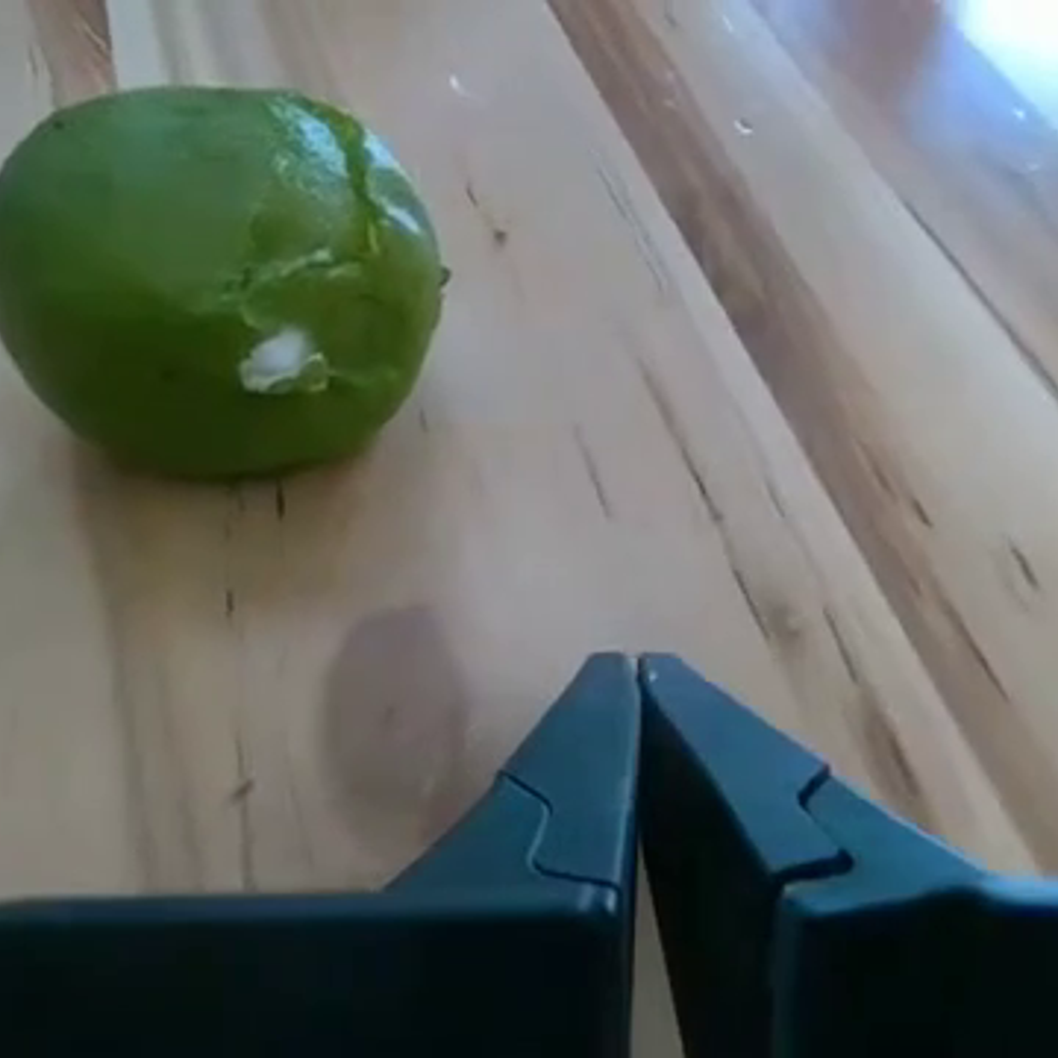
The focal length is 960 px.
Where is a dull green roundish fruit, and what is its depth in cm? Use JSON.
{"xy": [210, 265], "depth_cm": 10.6}
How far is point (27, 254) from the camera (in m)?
0.106
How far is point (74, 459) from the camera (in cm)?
13.0
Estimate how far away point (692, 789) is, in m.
0.078
